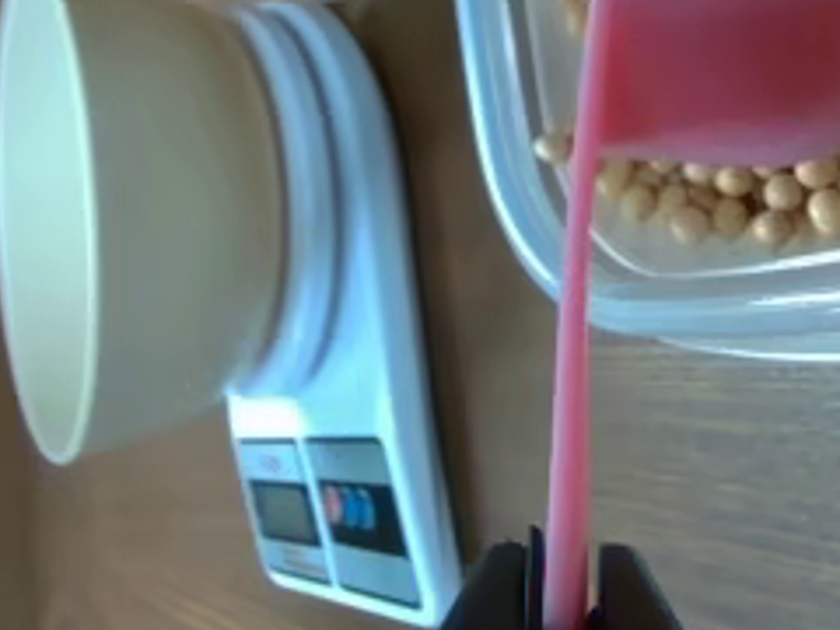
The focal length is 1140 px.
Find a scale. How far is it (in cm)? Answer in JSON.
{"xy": [334, 428], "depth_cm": 38.5}
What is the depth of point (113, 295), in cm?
31.4
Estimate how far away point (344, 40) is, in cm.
38.1
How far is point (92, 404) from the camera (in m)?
0.33
